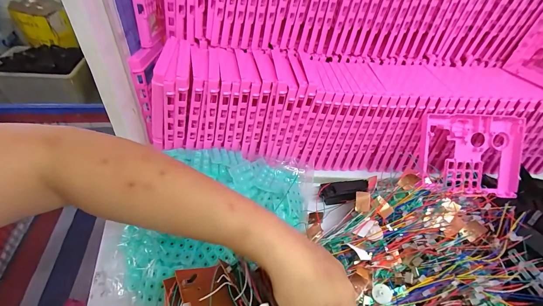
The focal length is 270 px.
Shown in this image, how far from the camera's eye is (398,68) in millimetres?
531

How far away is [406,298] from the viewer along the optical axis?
340 millimetres

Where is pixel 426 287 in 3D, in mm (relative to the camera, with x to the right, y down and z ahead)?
(195, 169, 337)

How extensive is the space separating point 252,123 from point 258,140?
3.9cm

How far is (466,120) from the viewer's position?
435 mm

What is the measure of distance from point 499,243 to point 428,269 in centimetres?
9.5

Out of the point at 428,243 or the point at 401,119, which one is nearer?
the point at 428,243

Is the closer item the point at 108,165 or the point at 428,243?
the point at 108,165

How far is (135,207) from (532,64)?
2.245 feet

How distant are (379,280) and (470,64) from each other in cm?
45.4

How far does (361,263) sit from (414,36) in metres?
0.41

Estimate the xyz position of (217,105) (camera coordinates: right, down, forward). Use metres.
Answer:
(-0.086, -0.076, 0.426)

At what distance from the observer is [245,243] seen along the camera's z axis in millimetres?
219

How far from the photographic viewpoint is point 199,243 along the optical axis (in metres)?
0.38

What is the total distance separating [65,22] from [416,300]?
81.49 inches

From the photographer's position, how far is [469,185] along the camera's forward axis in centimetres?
44.7

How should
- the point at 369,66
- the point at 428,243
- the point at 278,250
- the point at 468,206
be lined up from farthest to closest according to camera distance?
the point at 369,66 > the point at 468,206 > the point at 428,243 > the point at 278,250

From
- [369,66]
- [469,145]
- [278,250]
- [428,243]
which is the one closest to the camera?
[278,250]

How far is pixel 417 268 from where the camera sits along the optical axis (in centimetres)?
35.1

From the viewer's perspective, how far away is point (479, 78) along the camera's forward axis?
1.767ft

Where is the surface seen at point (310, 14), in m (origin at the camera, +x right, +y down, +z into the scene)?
(0.069, -0.243, 0.471)

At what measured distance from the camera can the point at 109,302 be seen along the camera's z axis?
34.3 centimetres

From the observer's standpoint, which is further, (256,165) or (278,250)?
(256,165)
